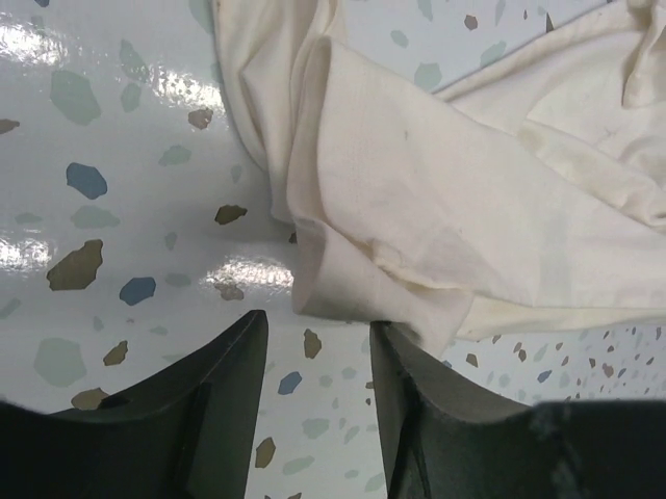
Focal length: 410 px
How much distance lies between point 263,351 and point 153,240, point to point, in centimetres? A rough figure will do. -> 8
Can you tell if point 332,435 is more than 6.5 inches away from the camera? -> Yep.
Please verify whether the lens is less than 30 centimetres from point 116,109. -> Yep.
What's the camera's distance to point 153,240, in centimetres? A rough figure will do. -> 18
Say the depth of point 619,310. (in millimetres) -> 335
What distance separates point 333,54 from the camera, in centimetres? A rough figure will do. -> 18
